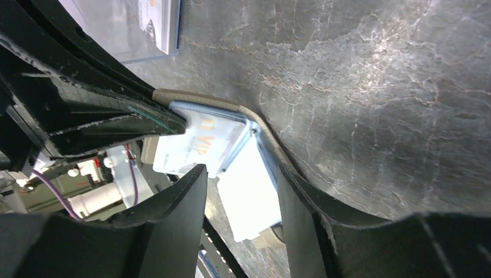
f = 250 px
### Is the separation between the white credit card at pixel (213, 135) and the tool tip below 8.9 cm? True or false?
true

